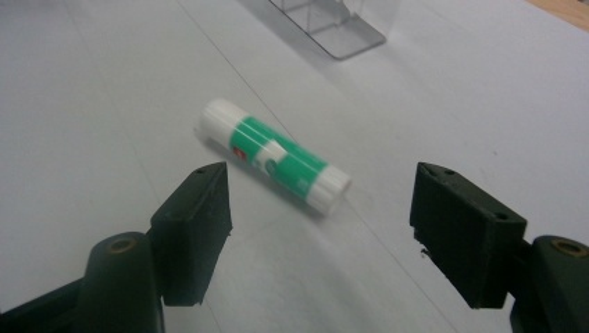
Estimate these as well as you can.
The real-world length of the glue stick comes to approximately 9.5 cm.
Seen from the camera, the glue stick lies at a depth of 15.8 cm.
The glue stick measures 2.3 cm across.
